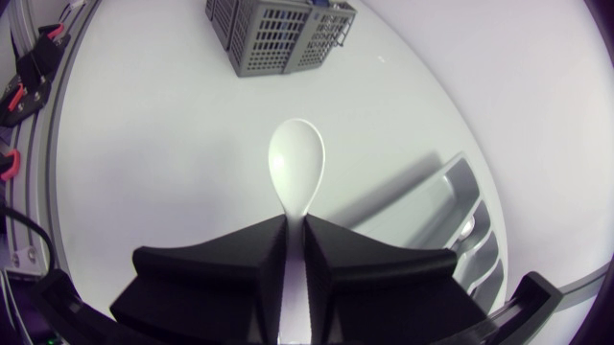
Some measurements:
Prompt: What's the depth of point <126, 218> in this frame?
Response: 15.2 centimeters

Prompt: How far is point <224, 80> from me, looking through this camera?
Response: 25.7 centimeters

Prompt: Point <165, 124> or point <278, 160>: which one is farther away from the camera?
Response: Point <165, 124>

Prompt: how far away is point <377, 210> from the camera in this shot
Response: 25.5 centimeters

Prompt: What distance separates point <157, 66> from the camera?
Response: 23.1 centimeters

